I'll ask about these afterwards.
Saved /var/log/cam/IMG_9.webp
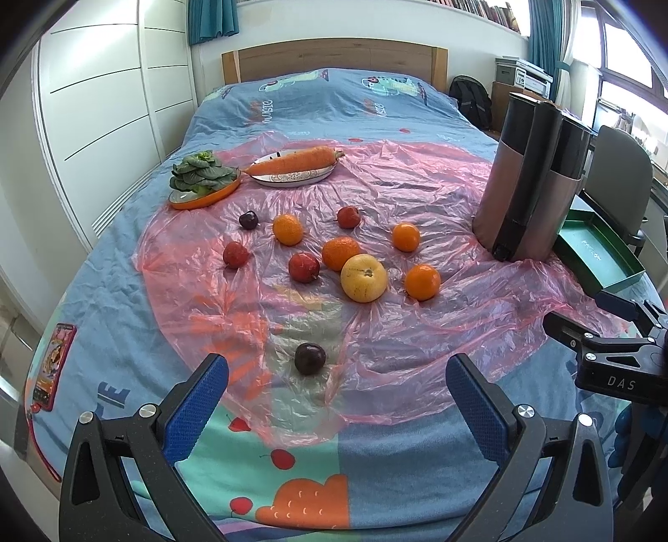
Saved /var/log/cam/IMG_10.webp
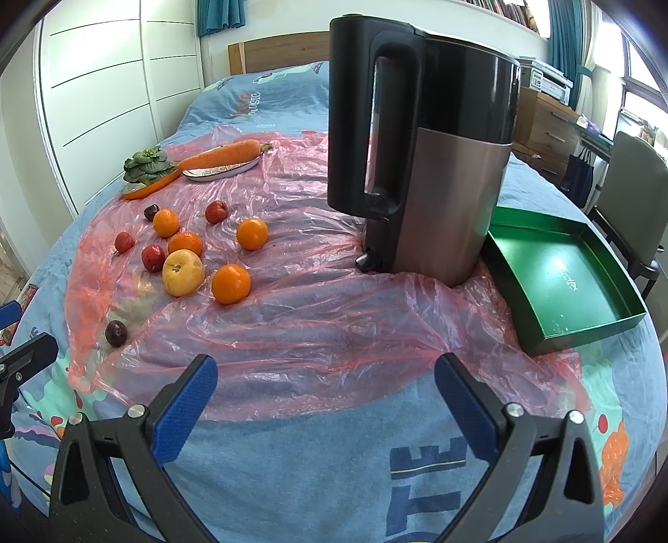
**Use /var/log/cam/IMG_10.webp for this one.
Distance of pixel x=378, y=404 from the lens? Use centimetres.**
16.7 cm

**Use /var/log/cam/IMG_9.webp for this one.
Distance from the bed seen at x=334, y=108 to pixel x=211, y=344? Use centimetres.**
110.8 cm

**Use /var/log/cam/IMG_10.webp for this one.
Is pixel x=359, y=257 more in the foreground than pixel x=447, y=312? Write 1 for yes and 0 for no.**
0

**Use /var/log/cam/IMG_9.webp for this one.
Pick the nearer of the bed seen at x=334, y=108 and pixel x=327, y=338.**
Pixel x=327, y=338

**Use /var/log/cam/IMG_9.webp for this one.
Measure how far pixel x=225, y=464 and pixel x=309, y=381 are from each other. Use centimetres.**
10.9 cm

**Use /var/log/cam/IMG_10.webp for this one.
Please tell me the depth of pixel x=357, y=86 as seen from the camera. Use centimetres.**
11.6 cm

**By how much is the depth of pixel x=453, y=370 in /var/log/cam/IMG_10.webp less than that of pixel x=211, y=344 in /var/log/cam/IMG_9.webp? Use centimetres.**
14.4 cm

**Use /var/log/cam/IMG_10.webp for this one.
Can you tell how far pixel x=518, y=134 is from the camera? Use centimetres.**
116.8 cm

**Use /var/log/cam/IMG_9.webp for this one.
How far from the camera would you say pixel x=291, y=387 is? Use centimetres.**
20.9 cm

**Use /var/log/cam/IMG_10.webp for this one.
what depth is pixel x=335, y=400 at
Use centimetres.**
17.3 cm

